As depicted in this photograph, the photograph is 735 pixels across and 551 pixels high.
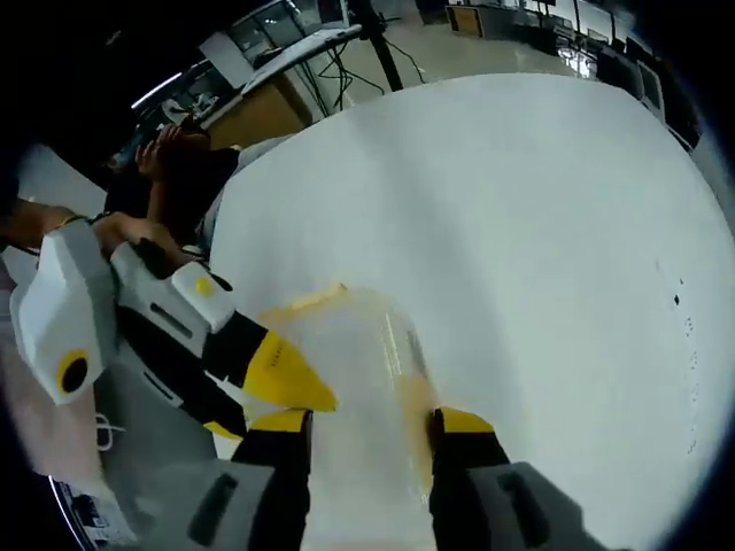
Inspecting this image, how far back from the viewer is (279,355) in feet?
0.33

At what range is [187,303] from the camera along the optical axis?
0.266 ft

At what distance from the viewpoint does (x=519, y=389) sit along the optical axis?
0.15 m

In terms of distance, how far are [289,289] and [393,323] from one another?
120mm

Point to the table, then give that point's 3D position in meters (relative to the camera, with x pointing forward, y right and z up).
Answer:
[517,230], at (0.189, 0.137, 0.058)

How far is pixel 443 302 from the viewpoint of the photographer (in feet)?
0.63

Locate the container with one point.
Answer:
(356,344)

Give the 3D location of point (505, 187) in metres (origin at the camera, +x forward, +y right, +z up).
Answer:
(0.206, 0.142, 0.110)

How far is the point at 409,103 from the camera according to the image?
30.9 cm

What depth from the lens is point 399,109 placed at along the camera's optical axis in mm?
310

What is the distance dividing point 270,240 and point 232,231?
4.15 inches

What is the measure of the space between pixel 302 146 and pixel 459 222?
31.1 centimetres

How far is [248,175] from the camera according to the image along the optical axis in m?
0.39

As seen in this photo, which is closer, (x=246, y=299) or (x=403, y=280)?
(x=403, y=280)

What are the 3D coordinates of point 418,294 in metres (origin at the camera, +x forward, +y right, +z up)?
(0.202, 0.041, -0.001)

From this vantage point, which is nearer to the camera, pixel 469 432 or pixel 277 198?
pixel 469 432

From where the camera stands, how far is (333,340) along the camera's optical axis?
0.21 meters

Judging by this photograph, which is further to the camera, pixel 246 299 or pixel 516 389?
pixel 246 299

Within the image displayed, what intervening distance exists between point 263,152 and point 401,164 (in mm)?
729
